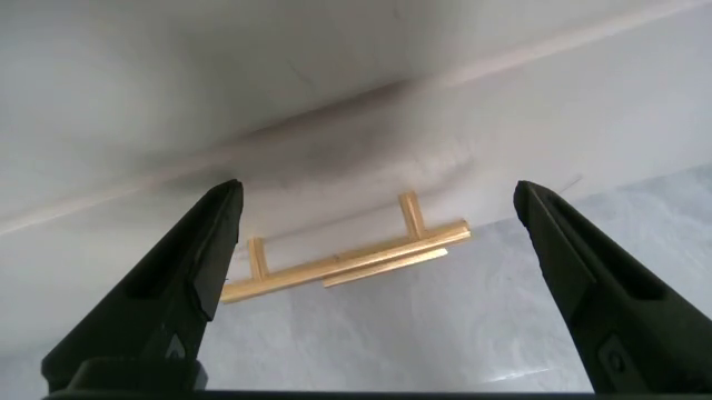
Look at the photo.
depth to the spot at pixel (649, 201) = 567 millimetres
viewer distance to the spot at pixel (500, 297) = 593 millimetres
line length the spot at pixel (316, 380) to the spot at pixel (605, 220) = 551 millimetres
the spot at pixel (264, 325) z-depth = 671 millimetres
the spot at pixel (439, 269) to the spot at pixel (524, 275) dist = 134 millimetres
